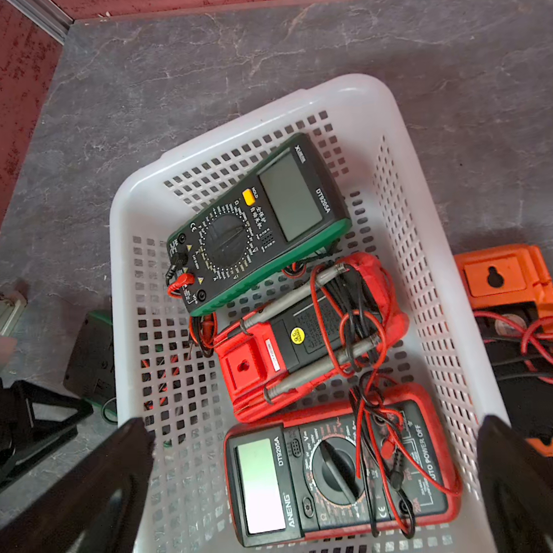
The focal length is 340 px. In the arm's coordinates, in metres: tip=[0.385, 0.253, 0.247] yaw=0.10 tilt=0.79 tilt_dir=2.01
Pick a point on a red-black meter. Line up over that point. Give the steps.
Red-black meter: at (338, 473)
Spot straight below the gripper: (390, 376)
Offset right in the picture: about -0.039 m
Offset up in the picture: about -0.063 m
Picture right, in the arm's axes = (cos(yaw), sin(yaw)) = (cos(0.10), sin(0.10)) = (0.995, 0.100)
Picture up, in the arm's axes = (-sin(yaw), cos(yaw)) = (-0.100, 0.995)
Move = offset right * picture right + offset up * picture up = -0.039 * (0.995, 0.100) + (-0.063) * (-0.100, 0.995) = (-0.033, -0.067) m
Target = tip + move = (0.385, 0.253) + (-0.033, -0.067) = (0.352, 0.186) m
Length of the move = sqrt((-0.033)^2 + (-0.067)^2) = 0.075 m
Lined up already (within 0.02 m)? 0.075 >= 0.02, so no
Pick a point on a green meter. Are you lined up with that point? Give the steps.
Green meter: at (253, 223)
Spot straight below the gripper: (390, 376)
Offset right in the picture: about -0.098 m
Offset up in the picture: about 0.116 m
Picture right, in the arm's axes = (cos(yaw), sin(yaw)) = (cos(0.10), sin(0.10)) = (0.995, 0.100)
Picture up, in the arm's axes = (-sin(yaw), cos(yaw)) = (-0.100, 0.995)
Move = offset right * picture right + offset up * picture up = -0.098 * (0.995, 0.100) + 0.116 * (-0.100, 0.995) = (-0.109, 0.106) m
Target = tip + move = (0.385, 0.253) + (-0.109, 0.106) = (0.276, 0.359) m
Length of the move = sqrt((-0.109)^2 + 0.106^2) = 0.152 m
Lined up (within 0.02 m)? 0.152 >= 0.02, so no
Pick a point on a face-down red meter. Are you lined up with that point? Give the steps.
Face-down red meter: at (301, 338)
Spot straight below the gripper: (390, 376)
Offset right in the picture: about -0.064 m
Offset up in the picture: about 0.030 m
Picture right, in the arm's axes = (cos(yaw), sin(yaw)) = (cos(0.10), sin(0.10)) = (0.995, 0.100)
Picture up, in the arm's axes = (-sin(yaw), cos(yaw)) = (-0.100, 0.995)
Move = offset right * picture right + offset up * picture up = -0.064 * (0.995, 0.100) + 0.030 * (-0.100, 0.995) = (-0.067, 0.023) m
Target = tip + move = (0.385, 0.253) + (-0.067, 0.023) = (0.318, 0.276) m
Length of the move = sqrt((-0.067)^2 + 0.023^2) = 0.071 m
Lined up (within 0.02 m)? 0.071 >= 0.02, so no
